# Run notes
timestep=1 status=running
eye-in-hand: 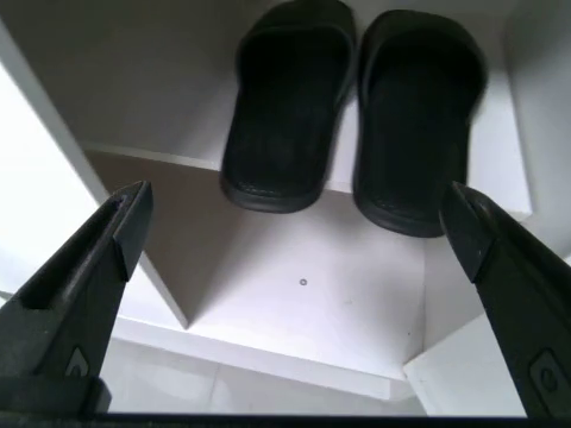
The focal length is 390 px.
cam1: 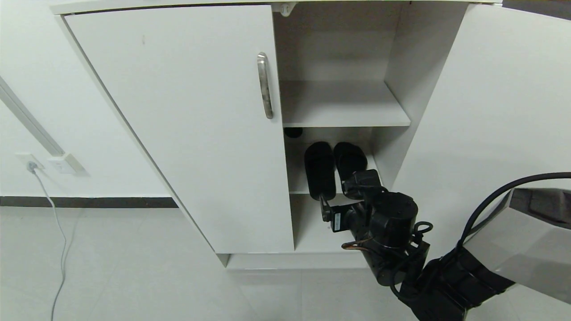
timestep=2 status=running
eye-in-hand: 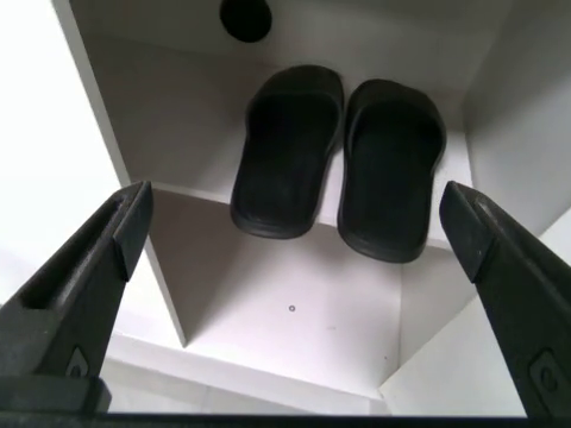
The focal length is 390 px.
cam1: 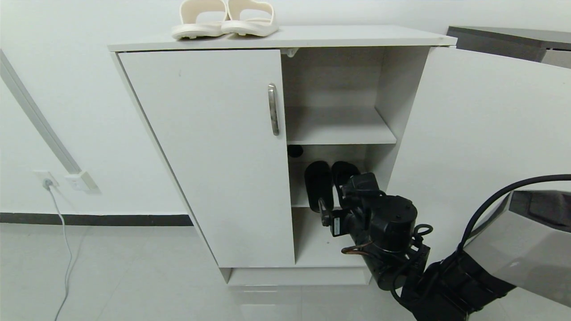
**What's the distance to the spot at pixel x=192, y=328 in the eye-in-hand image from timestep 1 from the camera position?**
16.9 inches.

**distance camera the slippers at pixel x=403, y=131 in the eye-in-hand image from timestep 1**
10.1 inches.

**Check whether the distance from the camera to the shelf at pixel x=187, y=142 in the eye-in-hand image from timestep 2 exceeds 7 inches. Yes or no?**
Yes.

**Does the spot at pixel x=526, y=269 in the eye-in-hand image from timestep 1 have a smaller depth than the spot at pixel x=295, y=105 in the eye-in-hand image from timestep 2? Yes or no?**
Yes.

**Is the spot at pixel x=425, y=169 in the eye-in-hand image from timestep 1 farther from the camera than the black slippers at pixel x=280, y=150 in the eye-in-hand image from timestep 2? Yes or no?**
No.

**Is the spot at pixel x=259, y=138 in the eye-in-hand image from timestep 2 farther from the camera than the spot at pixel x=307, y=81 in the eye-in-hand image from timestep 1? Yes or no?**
Yes.

